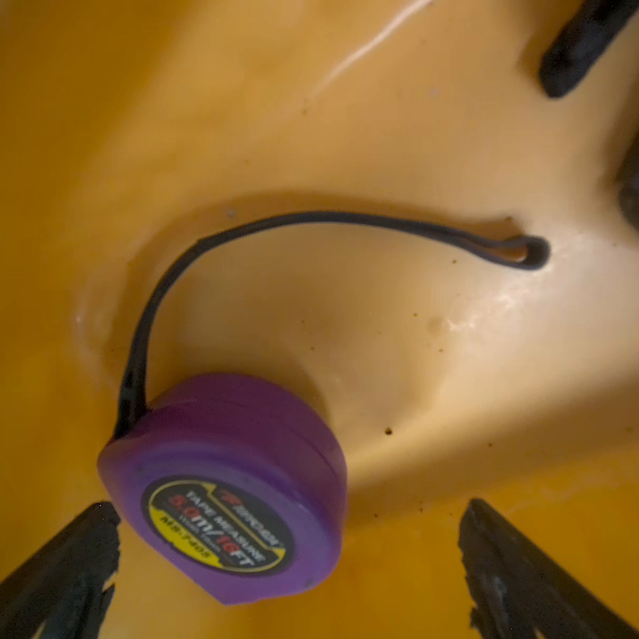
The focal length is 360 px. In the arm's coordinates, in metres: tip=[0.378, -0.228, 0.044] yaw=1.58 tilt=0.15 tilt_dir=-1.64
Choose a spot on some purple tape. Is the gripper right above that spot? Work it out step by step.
Purple tape: at (226, 498)
Where the gripper would land: (289, 518)
Gap right in the picture ≈ -0.017 m
Gap up in the picture ≈ 0.006 m
Picture right, in the arm's axes = (cos(yaw), sin(yaw)) = (cos(1.58), sin(1.58)) = (-0.009, 1.000)
Picture up, in the arm's axes = (-sin(yaw), cos(yaw)) = (-1.000, -0.009)
Move = gap right × picture right + gap up × picture up = -0.017 × (-0.009, 1.000) + 0.006 × (-1.000, -0.009) = (-0.006, -0.017) m
Goal = tip + move = (0.378, -0.228) + (-0.006, -0.017) = (0.372, -0.245) m
Length of the move = √((-0.006)² + (-0.017)²) = 0.018 m
Lined up (within 0.02 m)? 0.018 < 0.02, so yes
